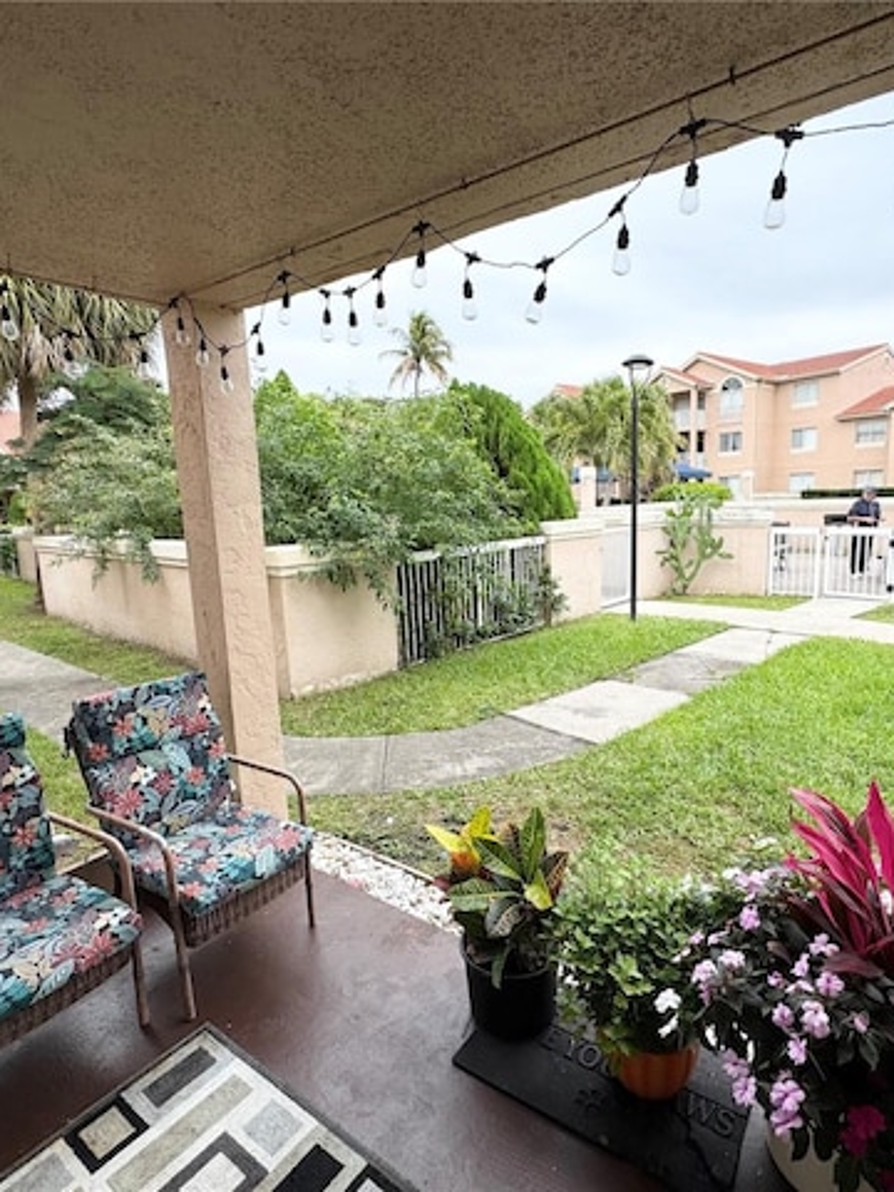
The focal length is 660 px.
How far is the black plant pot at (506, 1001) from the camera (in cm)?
189.2
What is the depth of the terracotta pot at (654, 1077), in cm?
164.8
